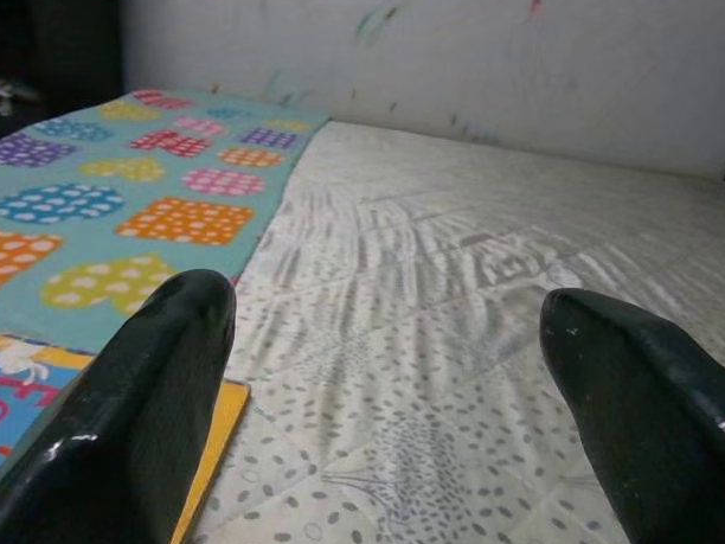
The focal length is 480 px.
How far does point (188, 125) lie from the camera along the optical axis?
101.1 centimetres

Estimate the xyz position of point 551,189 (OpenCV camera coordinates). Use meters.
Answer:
(0.411, -0.180, 1.045)

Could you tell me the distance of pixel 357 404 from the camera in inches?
13.86

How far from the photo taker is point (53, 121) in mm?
868

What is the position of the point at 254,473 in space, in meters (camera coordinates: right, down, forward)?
(-0.064, 0.120, 0.286)

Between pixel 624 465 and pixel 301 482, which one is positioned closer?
pixel 624 465

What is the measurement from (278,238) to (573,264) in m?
0.40

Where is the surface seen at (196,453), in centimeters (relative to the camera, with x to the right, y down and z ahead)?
(-2.8, 3.1, 8.1)

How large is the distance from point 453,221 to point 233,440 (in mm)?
530

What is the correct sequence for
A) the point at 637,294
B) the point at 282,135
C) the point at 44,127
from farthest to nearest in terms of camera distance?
1. the point at 282,135
2. the point at 44,127
3. the point at 637,294

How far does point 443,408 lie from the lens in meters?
0.36

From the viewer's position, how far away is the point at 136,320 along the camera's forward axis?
2.96 inches

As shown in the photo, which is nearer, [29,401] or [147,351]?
[147,351]

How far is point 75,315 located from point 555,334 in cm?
40.8

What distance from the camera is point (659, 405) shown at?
0.214 ft

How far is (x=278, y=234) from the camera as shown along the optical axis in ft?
2.01

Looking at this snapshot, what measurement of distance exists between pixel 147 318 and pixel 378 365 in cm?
33.2

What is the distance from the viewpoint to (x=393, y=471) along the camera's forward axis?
0.30 meters

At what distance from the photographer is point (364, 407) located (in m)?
0.35

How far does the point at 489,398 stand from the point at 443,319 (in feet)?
0.38

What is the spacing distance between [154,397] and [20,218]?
606mm

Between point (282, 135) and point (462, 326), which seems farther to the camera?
point (282, 135)

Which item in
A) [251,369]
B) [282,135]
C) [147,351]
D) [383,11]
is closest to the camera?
[147,351]
